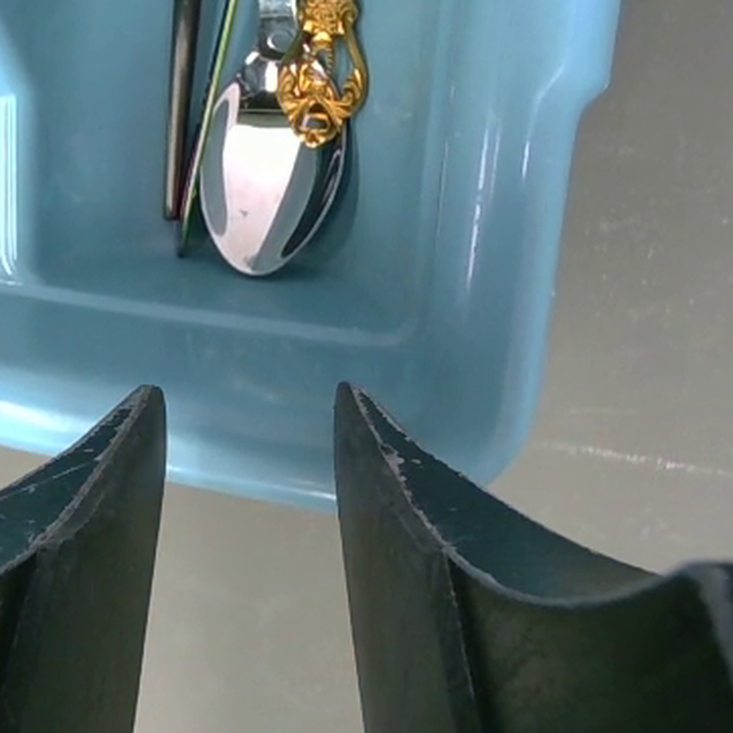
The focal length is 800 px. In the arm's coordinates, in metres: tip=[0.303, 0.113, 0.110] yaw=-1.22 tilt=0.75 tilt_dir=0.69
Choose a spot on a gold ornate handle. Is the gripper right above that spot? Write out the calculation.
Gold ornate handle: pixel (316, 104)
Where the gripper would land: (285, 367)
Error right in the picture ≈ -0.006 m, ignoring height (the point only appears right of the landing spot because of the viewpoint)
Error up in the picture ≈ 0.059 m
Picture right, in the arm's axes = (cos(yaw), sin(yaw)) = (cos(-1.22), sin(-1.22)) = (0.344, -0.939)
Picture up, in the arm's axes = (-sin(yaw), cos(yaw)) = (0.939, 0.344)
Move = error right · picture right + error up · picture up = -0.006 · (0.344, -0.939) + 0.059 · (0.939, 0.344) = (0.053, 0.026) m
New position = tip + move = (0.303, 0.113) + (0.053, 0.026) = (0.356, 0.139) m
Distance to move = √(0.053² + 0.026²) = 0.059 m
Lined up (within 0.02 m)? 0.059 ≥ 0.02, so no
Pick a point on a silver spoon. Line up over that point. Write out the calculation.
Silver spoon: pixel (266, 187)
Where the gripper would land: (285, 367)
Error right in the picture ≈ -0.017 m
Error up in the picture ≈ 0.037 m
Picture right, in the arm's axes = (cos(yaw), sin(yaw)) = (cos(-1.22), sin(-1.22)) = (0.344, -0.939)
Picture up, in the arm's axes = (-sin(yaw), cos(yaw)) = (0.939, 0.344)
Move = error right · picture right + error up · picture up = -0.017 · (0.344, -0.939) + 0.037 · (0.939, 0.344) = (0.029, 0.029) m
New position = tip + move = (0.303, 0.113) + (0.029, 0.029) = (0.332, 0.142) m
Distance to move = √(0.029² + 0.029²) = 0.041 m
Lined up to begin with (within 0.02 m)? 0.041 ≥ 0.02, so no
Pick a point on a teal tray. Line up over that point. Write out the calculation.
Teal tray: pixel (1, 327)
Where the gripper would land: (285, 367)
Error right in the picture ≈ -0.072 m
Error up in the picture ≈ 0.003 m
Picture right, in the arm's axes = (cos(yaw), sin(yaw)) = (cos(-1.22), sin(-1.22)) = (0.344, -0.939)
Picture up, in the arm's axes = (-sin(yaw), cos(yaw)) = (0.939, 0.344)
Move = error right · picture right + error up · picture up = -0.072 · (0.344, -0.939) + 0.003 · (0.939, 0.344) = (-0.022, 0.069) m
New position = tip + move = (0.303, 0.113) + (-0.022, 0.069) = (0.281, 0.182) m
Distance to move = √((-0.022)² + 0.069²) = 0.072 m
Lined up to begin with (within 0.02 m)? 0.072 ≥ 0.02, so no
